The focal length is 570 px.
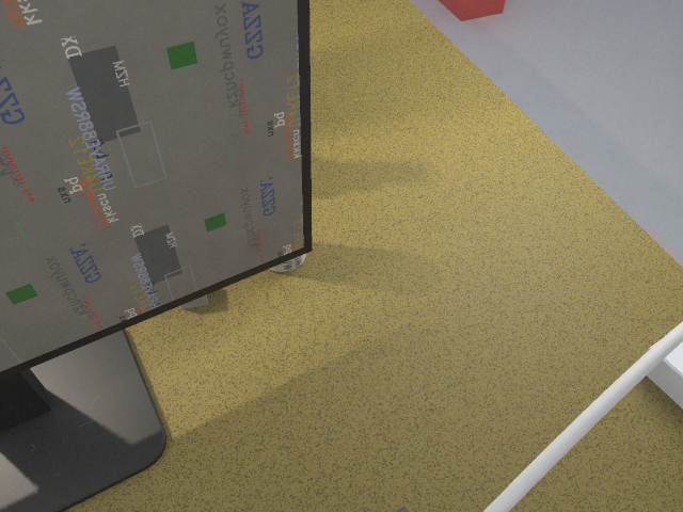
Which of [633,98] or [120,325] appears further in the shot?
[633,98]

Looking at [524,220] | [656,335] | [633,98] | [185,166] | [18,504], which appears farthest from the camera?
[633,98]

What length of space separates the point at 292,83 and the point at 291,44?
2.9cm

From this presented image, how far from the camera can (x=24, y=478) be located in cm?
47.9

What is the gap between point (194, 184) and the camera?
0.408 meters

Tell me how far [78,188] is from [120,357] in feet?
0.805

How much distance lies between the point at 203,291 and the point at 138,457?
15.4 centimetres

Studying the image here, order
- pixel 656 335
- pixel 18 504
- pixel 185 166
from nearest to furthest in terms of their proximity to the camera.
pixel 185 166 < pixel 18 504 < pixel 656 335

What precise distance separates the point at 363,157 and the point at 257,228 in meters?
0.332

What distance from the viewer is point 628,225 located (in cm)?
70.7

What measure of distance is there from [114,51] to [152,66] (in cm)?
2.3

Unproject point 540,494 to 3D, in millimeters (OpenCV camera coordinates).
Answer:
(173, 208, 495)

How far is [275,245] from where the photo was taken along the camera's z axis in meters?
0.505

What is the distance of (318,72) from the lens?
0.901m

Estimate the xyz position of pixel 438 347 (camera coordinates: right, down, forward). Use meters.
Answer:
(0.100, 0.094, 0.586)

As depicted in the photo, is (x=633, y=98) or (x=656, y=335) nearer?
(x=656, y=335)

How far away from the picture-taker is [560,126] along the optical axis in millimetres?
2353

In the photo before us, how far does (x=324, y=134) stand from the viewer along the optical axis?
31.52 inches

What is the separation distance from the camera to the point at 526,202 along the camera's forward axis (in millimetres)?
727

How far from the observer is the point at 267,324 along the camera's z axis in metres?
0.596

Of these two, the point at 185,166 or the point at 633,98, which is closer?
the point at 185,166

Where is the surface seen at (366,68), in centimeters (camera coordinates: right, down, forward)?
(4.0, -30.0, 91.1)

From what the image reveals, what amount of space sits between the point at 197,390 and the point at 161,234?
19.0cm
